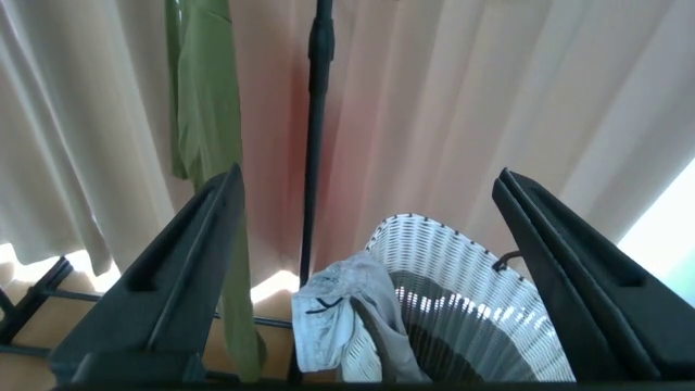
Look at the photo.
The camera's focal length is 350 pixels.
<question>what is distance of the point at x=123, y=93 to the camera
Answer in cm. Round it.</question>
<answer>68 centimeters</answer>
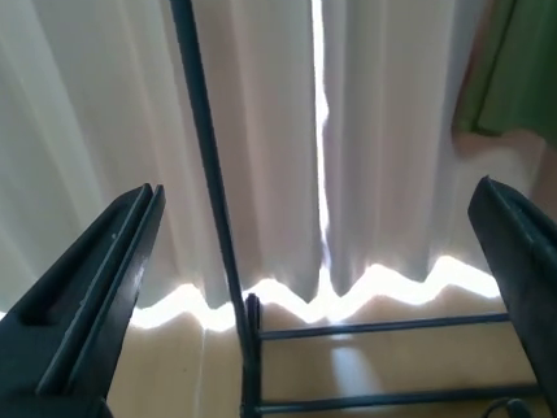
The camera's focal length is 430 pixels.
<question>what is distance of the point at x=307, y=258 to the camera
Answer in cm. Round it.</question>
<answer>90 centimeters</answer>
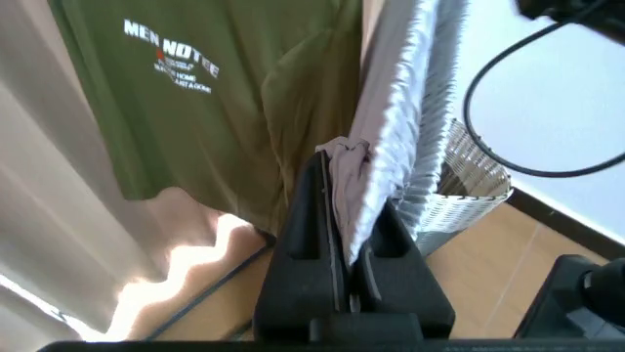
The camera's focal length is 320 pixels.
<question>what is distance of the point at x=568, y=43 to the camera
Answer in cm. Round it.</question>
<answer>97 centimeters</answer>
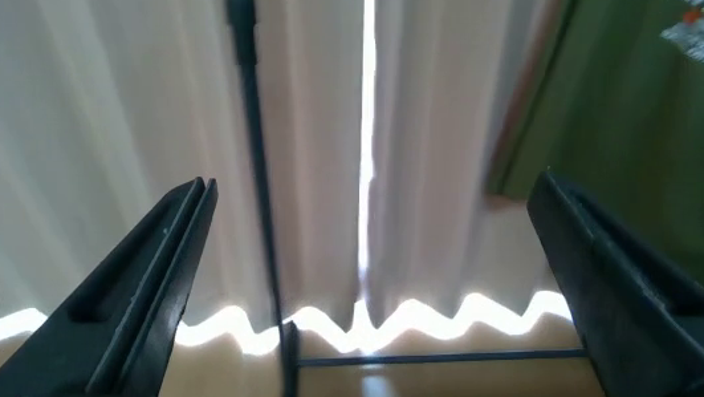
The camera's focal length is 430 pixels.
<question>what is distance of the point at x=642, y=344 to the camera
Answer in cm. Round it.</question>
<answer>10 centimeters</answer>
